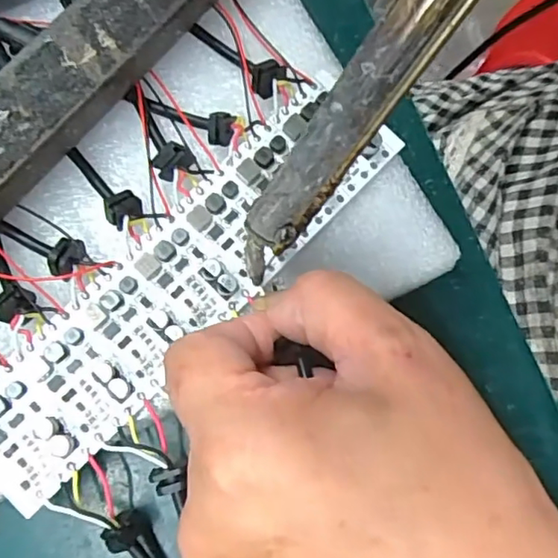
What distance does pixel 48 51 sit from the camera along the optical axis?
18.9 cm

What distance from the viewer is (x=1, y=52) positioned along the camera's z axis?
208 mm

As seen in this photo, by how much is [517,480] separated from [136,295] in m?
0.12

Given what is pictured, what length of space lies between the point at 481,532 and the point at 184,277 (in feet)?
0.38

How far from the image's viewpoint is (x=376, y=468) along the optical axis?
0.12m

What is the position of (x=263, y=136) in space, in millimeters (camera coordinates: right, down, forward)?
(-5, -50, 204)

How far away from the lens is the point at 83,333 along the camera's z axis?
0.18 meters

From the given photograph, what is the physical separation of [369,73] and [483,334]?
11.3 centimetres

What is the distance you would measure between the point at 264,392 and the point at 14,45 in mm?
162

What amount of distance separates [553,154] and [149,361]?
0.627 ft

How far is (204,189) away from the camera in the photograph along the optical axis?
7.81 inches

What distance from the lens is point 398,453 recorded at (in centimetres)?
12.6

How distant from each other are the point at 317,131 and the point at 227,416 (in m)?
0.07

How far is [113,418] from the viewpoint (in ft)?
0.59

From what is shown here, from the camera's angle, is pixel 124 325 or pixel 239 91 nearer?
pixel 124 325

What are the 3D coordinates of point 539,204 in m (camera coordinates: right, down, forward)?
(0.105, -0.030, 0.238)

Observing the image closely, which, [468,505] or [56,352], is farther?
[56,352]

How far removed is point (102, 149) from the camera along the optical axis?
208mm

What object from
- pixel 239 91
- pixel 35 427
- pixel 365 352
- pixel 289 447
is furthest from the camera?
pixel 239 91

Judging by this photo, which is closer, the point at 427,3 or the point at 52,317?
the point at 427,3

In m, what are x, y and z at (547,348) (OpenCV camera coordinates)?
(0.103, 0.027, 0.225)

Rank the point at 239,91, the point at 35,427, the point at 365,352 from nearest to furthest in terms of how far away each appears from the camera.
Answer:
the point at 365,352, the point at 35,427, the point at 239,91

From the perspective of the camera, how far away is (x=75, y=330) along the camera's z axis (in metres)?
0.18
